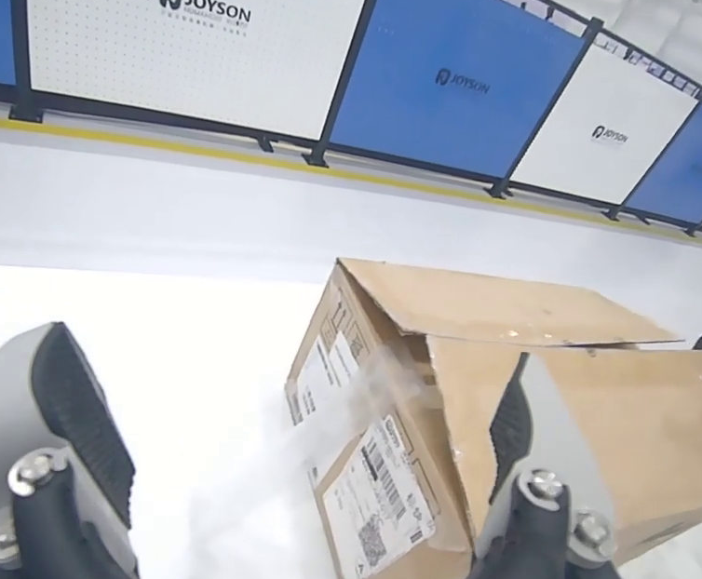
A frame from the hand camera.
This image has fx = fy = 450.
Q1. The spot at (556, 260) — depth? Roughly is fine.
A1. About 3.0 m.

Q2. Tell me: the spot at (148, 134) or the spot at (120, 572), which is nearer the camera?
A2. The spot at (120, 572).

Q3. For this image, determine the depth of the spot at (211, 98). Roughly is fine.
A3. About 2.3 m.

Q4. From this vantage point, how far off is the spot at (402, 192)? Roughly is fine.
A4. About 2.9 m.

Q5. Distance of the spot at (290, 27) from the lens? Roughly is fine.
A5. About 2.3 m.

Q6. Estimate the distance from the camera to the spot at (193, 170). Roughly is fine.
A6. About 2.2 m.

